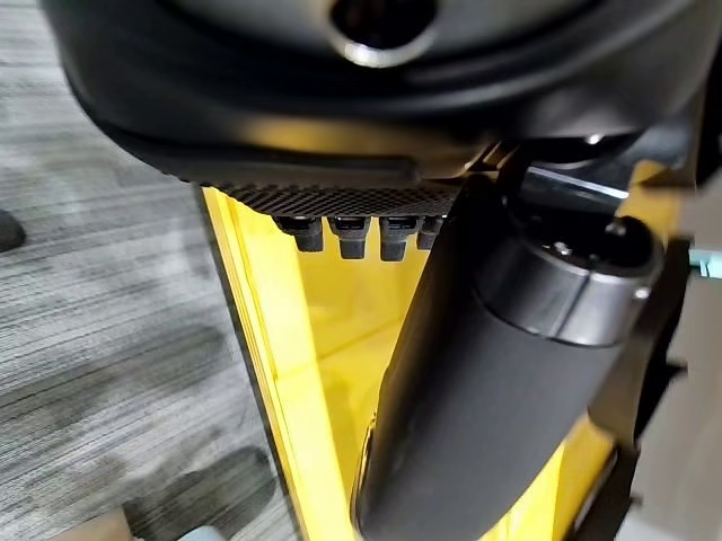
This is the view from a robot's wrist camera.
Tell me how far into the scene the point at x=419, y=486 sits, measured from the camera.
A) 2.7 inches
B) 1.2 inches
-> A
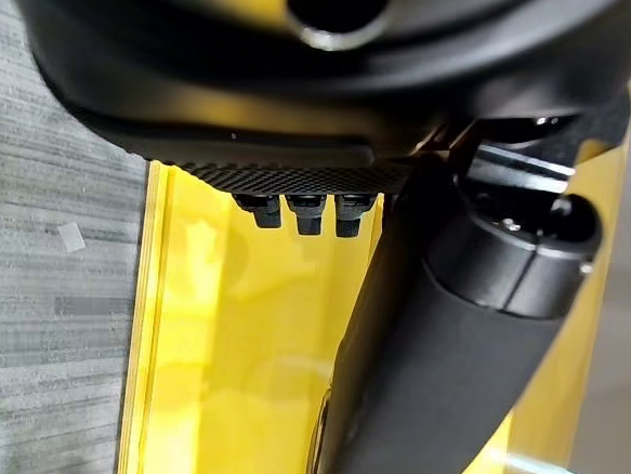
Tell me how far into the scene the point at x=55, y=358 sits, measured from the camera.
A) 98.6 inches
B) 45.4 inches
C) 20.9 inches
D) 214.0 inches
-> C
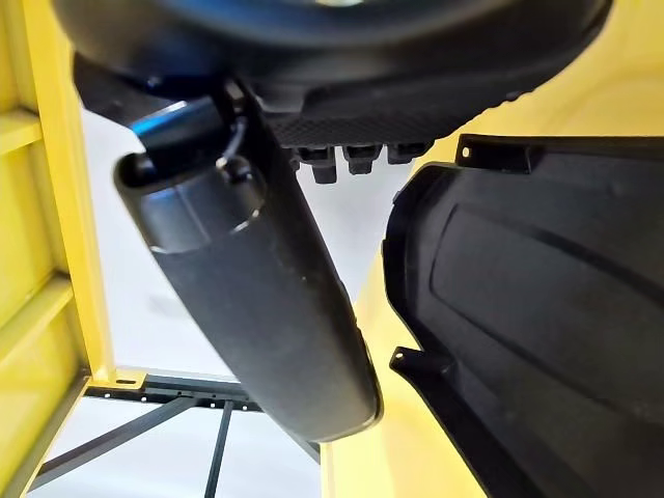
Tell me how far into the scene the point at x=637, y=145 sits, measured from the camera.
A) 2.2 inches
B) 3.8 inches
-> B
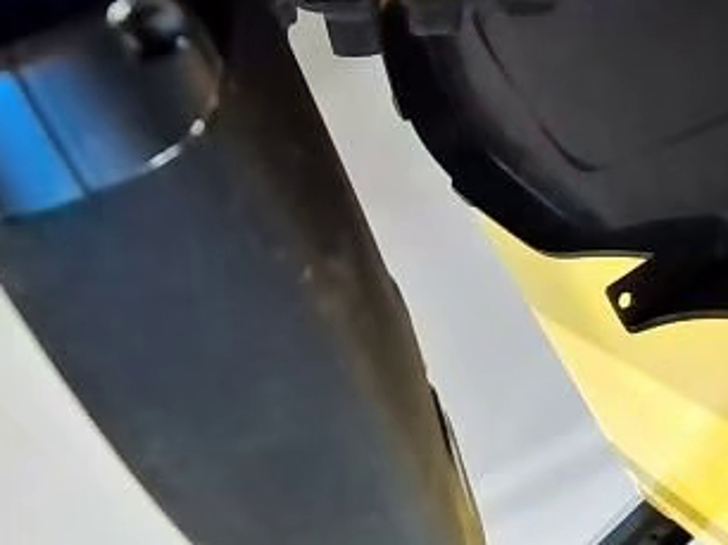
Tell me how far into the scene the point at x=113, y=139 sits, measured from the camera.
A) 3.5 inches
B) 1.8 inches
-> B
